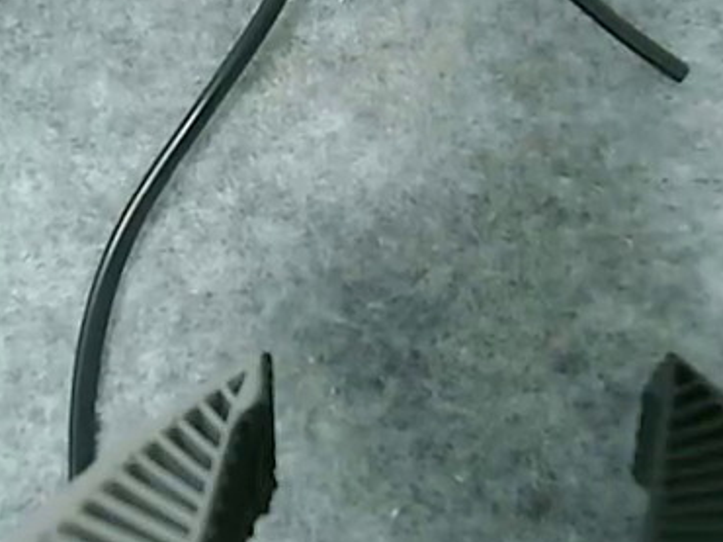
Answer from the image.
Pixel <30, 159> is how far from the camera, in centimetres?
Approximately 18.5 centimetres.
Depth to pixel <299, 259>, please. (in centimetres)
Approximately 17.2 centimetres.
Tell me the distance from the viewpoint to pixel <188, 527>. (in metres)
Approximately 0.093 metres.
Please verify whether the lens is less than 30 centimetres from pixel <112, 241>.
Yes.
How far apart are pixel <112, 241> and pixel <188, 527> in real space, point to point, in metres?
Approximately 0.092 metres.
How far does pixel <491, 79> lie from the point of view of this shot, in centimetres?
Approximately 17.3 centimetres.
